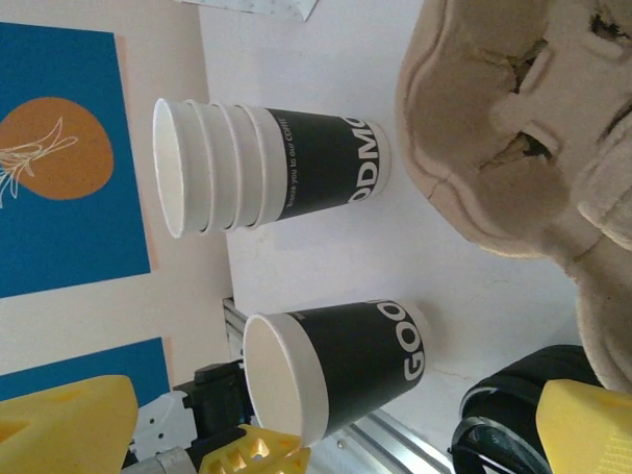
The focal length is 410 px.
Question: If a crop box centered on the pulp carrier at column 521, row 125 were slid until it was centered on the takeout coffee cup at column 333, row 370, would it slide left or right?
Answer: left

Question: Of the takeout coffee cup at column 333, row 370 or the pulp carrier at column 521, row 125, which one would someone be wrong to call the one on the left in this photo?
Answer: the pulp carrier

